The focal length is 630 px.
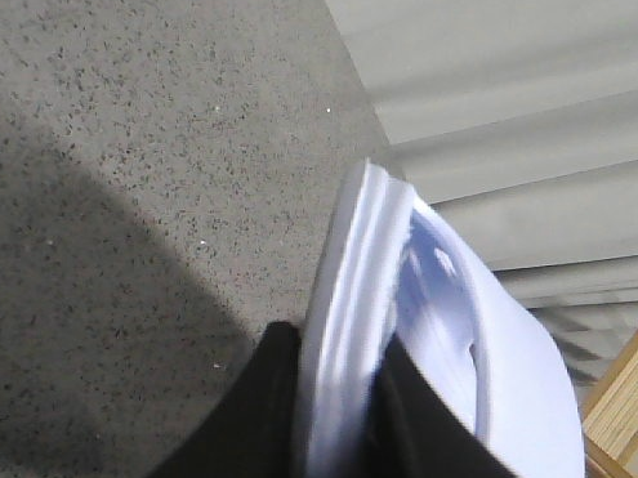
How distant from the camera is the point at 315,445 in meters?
0.10

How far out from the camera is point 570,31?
599mm

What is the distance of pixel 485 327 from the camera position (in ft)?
0.46

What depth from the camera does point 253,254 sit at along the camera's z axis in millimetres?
381

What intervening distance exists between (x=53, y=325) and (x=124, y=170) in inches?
2.97

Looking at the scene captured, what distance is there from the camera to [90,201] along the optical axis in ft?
0.84

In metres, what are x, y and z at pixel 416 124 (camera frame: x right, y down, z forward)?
(0.109, -0.127, 0.696)

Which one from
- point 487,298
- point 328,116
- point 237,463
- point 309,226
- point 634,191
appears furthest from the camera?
point 634,191

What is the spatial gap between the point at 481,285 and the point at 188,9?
0.26m

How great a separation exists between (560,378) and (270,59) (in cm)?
33.2

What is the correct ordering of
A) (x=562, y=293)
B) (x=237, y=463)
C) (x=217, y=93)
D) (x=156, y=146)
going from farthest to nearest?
(x=562, y=293)
(x=217, y=93)
(x=156, y=146)
(x=237, y=463)

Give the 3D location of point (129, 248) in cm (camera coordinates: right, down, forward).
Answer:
(-8.1, 0.4, 27.6)

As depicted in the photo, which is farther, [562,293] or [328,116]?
[562,293]

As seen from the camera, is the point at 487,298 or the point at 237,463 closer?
the point at 237,463

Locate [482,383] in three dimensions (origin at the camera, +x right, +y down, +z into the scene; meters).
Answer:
(0.033, 0.029, 0.131)

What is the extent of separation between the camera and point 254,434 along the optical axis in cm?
8.0

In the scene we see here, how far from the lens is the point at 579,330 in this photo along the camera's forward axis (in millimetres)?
1125

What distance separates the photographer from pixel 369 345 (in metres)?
0.10

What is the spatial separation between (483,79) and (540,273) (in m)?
0.44

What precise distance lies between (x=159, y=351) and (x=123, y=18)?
15.2 cm

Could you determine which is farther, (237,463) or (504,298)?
(504,298)

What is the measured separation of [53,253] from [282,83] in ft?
0.84

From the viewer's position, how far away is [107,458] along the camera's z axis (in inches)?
9.96
